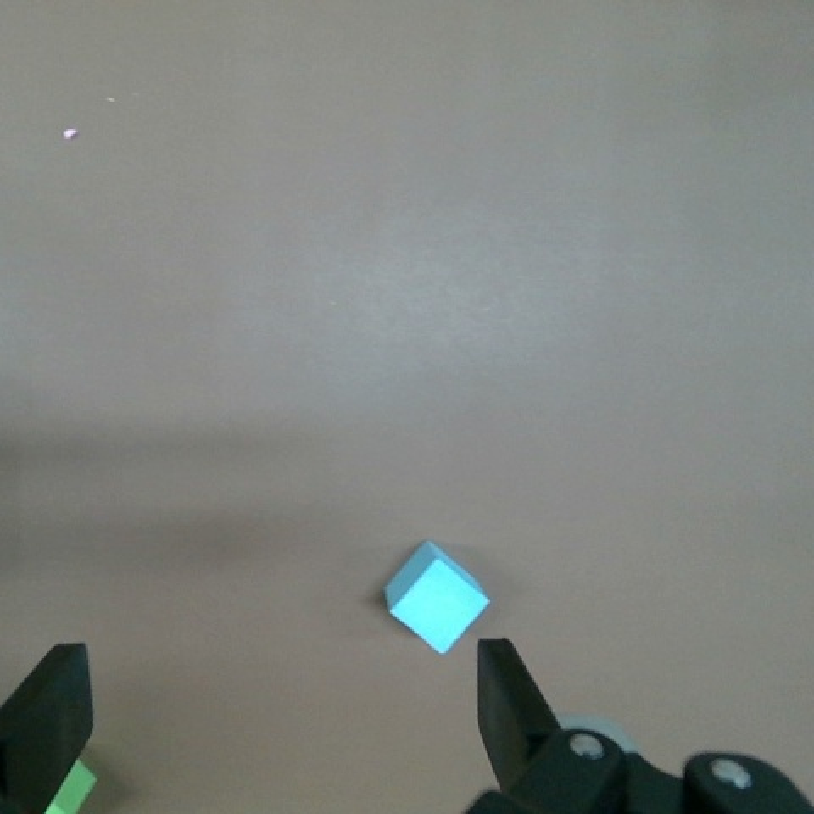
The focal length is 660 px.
Forward distance along the gripper's pointing direction, fingertips to the light blue cube located at [433, 594]? For the fingertips to be even with the light blue cube located at [433, 594], the arm must advance 0.370 m.
how much do we shift the wrist sideways to center the fingers on the light blue cube located at [433, 594] Measured left/right from the fingertips, the light blue cube located at [433, 594] sits 0.101 m to the right.
